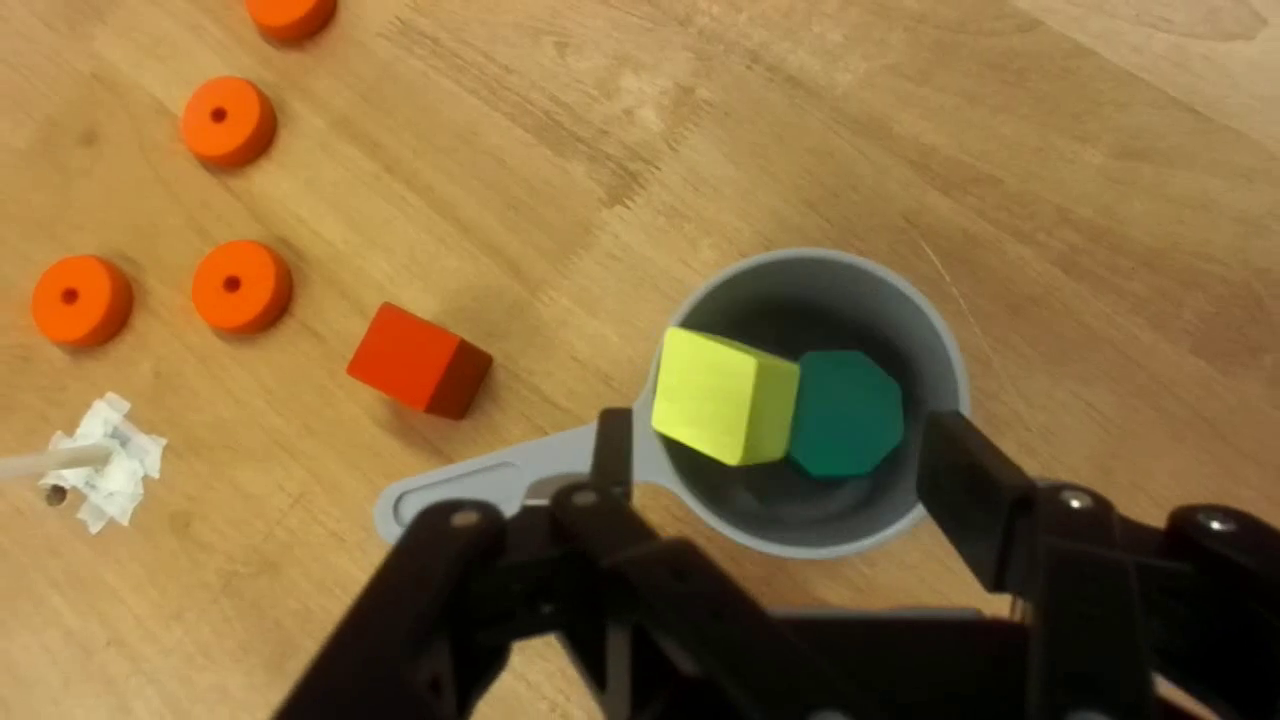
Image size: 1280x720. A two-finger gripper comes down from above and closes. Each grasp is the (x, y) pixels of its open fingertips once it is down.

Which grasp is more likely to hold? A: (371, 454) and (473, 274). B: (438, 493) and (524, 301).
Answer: A

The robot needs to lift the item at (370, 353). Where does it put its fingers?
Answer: [[350, 392], [516, 346]]

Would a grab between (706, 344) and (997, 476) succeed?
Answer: No

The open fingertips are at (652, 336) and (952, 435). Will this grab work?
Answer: Yes

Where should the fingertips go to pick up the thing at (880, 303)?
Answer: [[658, 332], [939, 478]]

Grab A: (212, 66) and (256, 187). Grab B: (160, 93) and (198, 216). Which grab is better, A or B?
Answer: A

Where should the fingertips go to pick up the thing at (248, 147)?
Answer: [[189, 182], [279, 71]]

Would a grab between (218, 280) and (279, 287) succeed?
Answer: No

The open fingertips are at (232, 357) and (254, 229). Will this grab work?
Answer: Yes

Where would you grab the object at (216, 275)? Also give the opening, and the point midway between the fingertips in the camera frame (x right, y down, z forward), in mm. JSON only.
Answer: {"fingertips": [[215, 356], [281, 224]], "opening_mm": 58, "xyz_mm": [-156, -30, 292]}

